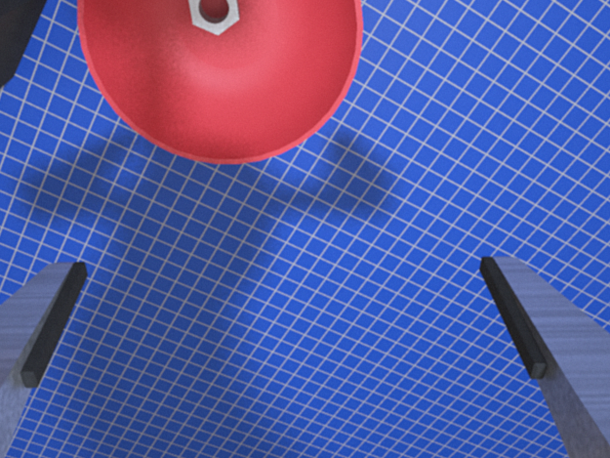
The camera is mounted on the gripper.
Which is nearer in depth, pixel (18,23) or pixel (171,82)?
That's pixel (18,23).
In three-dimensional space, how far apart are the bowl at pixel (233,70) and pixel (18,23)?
My estimate is 12 cm.
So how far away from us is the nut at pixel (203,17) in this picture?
That's 33 cm.
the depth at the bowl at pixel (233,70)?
35 cm or so.
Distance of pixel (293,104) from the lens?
It's roughly 35 cm from the lens.
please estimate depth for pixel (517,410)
That's 53 cm.
